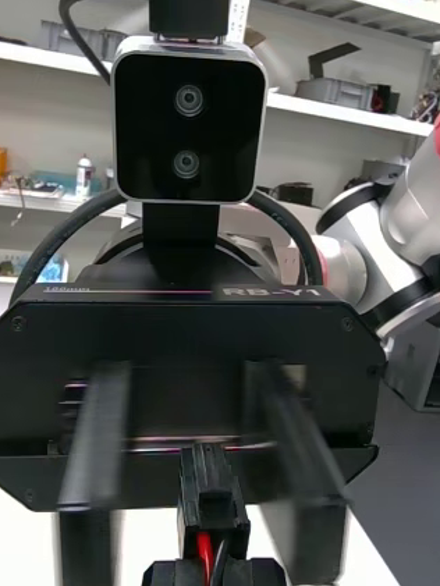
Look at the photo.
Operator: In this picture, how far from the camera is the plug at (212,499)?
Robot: 0.1 m
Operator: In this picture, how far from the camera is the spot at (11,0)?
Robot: 2.7 m
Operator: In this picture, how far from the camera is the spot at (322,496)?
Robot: 0.1 m
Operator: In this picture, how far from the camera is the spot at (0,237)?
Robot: 2.8 m
